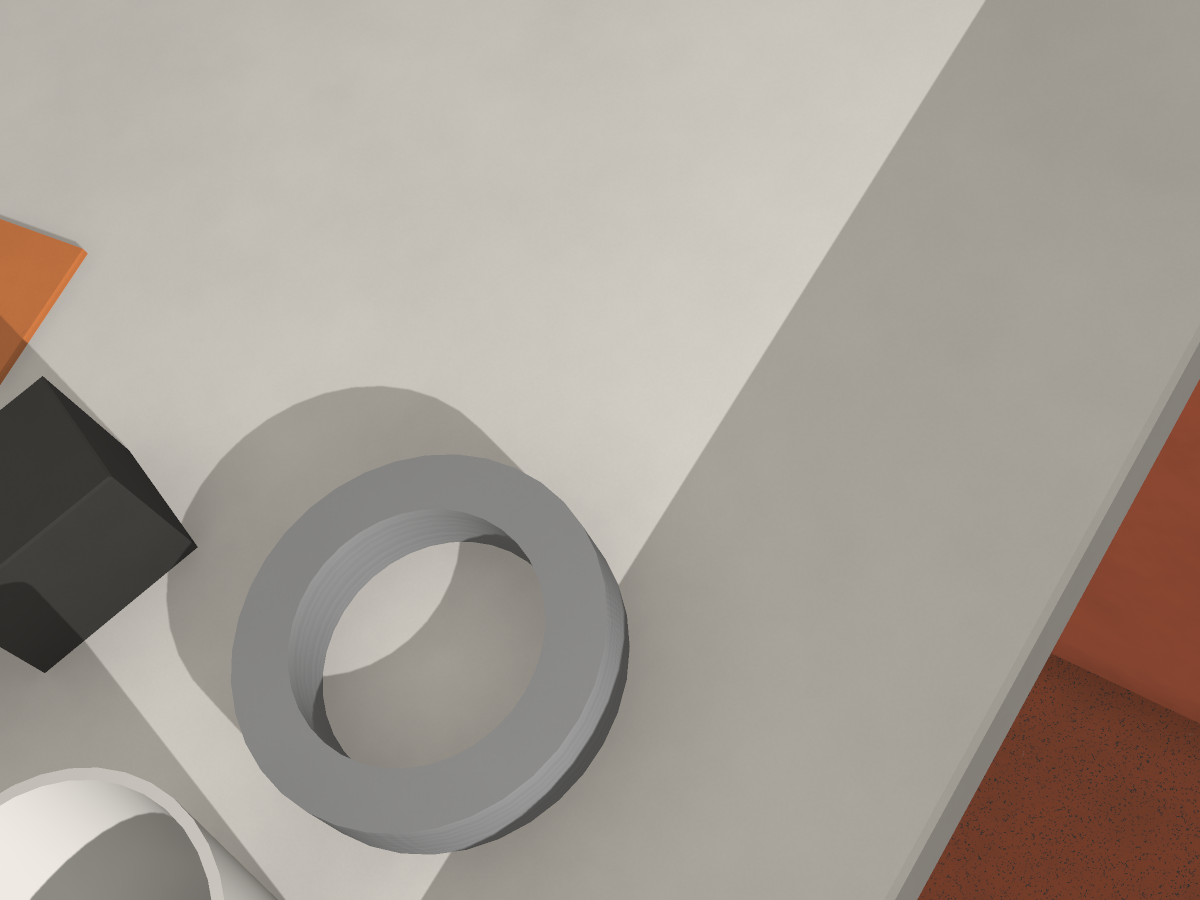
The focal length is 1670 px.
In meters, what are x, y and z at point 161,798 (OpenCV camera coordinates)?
(-0.102, 0.081, 0.386)

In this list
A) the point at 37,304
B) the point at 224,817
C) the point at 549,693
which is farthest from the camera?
the point at 37,304

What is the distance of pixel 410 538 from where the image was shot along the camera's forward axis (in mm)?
494

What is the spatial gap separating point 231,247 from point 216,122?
58 millimetres

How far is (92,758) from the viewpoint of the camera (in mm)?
500

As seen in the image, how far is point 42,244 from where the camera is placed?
0.595 m

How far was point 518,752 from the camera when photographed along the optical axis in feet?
1.437

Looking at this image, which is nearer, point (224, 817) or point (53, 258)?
point (224, 817)

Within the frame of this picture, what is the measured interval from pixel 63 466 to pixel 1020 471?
0.273 metres

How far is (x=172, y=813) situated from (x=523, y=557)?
0.455 ft

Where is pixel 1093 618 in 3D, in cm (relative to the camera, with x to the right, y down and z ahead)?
(35.1, 12.0, 118.5)

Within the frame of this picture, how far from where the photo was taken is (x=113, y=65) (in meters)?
0.631

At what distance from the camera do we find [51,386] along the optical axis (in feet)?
1.647

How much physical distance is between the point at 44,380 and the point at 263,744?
0.133 m

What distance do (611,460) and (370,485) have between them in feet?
0.235

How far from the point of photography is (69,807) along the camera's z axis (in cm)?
40.6

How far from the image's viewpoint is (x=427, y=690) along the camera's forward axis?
480 millimetres

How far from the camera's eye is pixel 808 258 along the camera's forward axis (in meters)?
0.510

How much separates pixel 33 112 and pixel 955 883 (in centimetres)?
90.5

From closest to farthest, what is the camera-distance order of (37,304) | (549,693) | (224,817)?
(549,693), (224,817), (37,304)

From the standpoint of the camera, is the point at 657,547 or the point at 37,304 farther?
the point at 37,304

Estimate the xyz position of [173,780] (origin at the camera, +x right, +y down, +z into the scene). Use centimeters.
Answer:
(-12.5, 9.7, 48.9)
